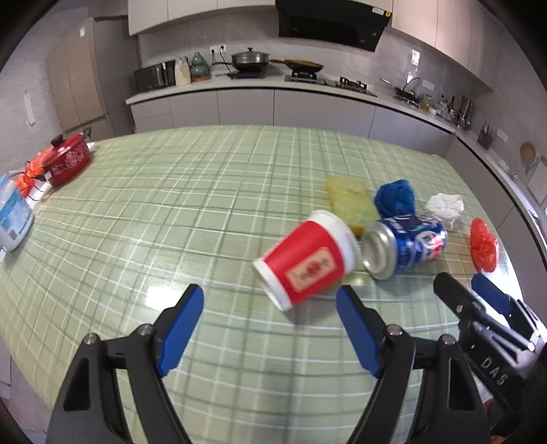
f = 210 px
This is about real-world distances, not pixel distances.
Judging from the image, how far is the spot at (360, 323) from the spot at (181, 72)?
6.2 ft.
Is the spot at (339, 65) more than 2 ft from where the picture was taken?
Yes.
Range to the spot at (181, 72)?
3.9 ft.
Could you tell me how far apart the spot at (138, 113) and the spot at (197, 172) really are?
5.8 ft.
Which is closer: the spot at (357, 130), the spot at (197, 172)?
The spot at (197, 172).
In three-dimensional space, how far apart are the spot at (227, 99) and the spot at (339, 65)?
3.6 ft.
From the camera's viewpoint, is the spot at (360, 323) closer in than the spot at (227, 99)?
Yes.
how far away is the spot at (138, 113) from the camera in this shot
4.5 ft.
